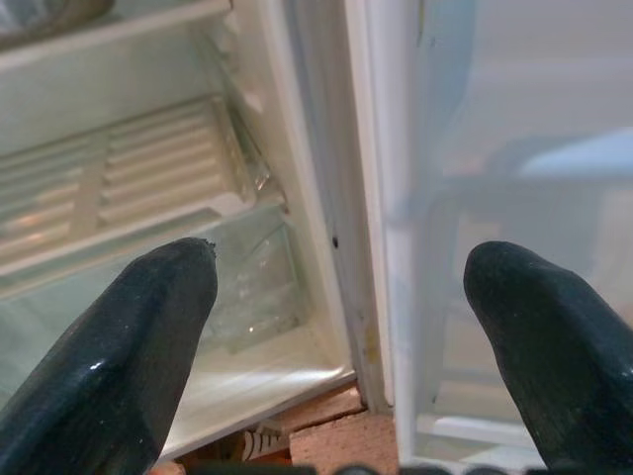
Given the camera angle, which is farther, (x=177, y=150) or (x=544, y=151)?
(x=177, y=150)

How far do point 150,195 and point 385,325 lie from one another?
28.5cm

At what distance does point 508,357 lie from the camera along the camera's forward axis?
85 mm

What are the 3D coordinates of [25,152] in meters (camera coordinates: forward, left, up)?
(0.519, 0.382, 0.113)

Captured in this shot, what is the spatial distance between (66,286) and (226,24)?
0.944 feet

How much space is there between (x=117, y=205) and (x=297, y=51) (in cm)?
26.8

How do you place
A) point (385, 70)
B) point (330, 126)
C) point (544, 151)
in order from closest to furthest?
point (385, 70) → point (544, 151) → point (330, 126)

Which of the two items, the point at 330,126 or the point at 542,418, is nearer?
the point at 542,418

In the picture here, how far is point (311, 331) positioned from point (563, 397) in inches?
20.00

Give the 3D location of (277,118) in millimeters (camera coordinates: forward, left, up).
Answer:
(297, 31, 90)

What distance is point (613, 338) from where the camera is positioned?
61 millimetres

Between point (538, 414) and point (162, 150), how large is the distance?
0.466 m

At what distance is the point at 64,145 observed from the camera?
51.2cm

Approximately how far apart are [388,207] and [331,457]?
437 millimetres

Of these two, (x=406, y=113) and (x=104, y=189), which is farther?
(x=104, y=189)

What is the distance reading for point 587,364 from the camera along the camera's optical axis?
0.201 ft

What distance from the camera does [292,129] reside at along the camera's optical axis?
274 mm

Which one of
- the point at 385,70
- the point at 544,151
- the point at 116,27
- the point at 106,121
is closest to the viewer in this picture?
the point at 385,70

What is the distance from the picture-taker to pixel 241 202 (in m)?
0.394

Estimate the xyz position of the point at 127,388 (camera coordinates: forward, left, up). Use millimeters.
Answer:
(60, 29, -22)

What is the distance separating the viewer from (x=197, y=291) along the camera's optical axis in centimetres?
8.8

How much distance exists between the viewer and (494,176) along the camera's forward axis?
15.6 centimetres

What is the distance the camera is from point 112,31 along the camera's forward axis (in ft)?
0.901
